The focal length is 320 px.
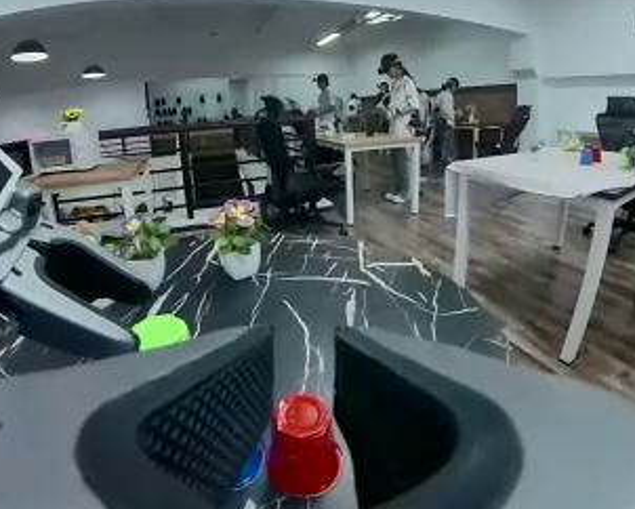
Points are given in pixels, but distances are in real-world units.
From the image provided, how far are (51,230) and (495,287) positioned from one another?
206.4 cm

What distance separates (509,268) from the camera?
198.0 cm

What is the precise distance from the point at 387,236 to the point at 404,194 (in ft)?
3.14

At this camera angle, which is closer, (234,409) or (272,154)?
(234,409)

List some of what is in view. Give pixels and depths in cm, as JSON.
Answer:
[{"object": "red cup", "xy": [303, 442], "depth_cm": 25.4}]

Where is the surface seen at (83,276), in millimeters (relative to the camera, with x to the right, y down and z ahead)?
(-195, 28, 236)

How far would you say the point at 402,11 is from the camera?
8.872ft

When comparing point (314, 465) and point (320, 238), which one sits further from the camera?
point (320, 238)

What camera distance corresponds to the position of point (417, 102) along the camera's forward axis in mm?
2850

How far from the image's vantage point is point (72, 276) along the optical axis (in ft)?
0.76

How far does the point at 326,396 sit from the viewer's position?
0.38m

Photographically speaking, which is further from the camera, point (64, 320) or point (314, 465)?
point (314, 465)

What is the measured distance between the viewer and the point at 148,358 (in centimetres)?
8.3

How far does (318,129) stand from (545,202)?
256.7cm

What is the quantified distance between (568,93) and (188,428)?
197.43 inches

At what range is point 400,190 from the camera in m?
3.36

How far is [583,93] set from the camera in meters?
3.05

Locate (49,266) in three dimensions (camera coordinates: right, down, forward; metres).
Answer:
(-0.207, 0.020, 0.207)
